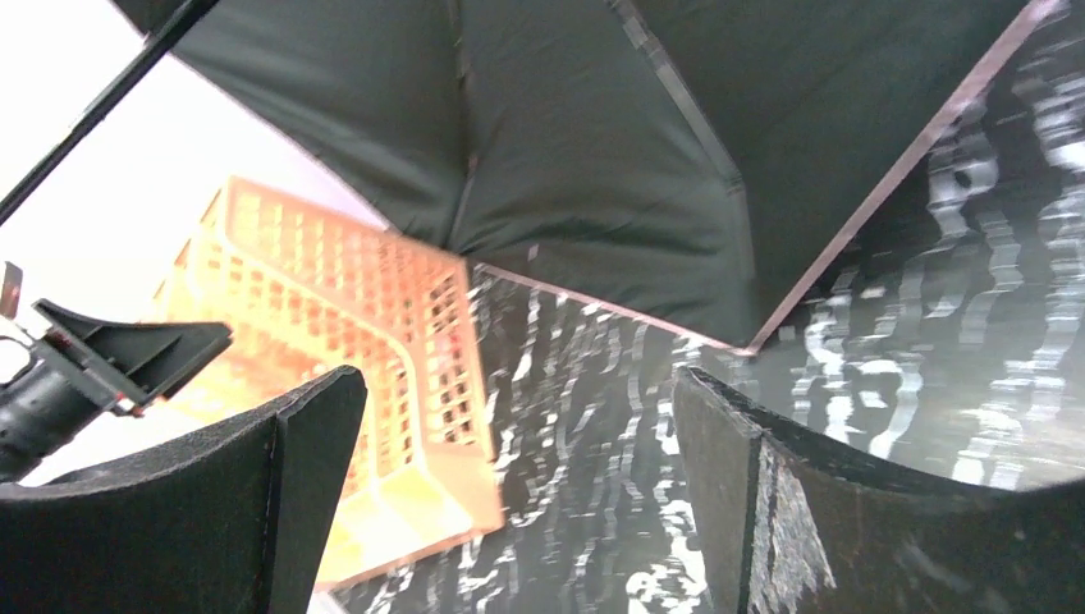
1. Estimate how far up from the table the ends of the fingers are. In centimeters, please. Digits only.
28.3
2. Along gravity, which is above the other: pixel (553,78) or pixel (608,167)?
pixel (553,78)
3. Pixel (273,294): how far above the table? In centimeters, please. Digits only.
19.7
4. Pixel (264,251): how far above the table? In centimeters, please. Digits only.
23.4
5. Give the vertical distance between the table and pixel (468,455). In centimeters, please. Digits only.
3.1
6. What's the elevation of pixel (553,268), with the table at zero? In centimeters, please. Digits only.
0.0
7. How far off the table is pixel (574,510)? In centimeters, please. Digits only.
0.0
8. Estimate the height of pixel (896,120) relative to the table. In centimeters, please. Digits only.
11.7
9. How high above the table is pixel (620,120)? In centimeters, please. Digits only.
5.1
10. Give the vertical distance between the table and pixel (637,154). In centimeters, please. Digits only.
3.1
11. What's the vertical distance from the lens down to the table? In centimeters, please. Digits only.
38.3
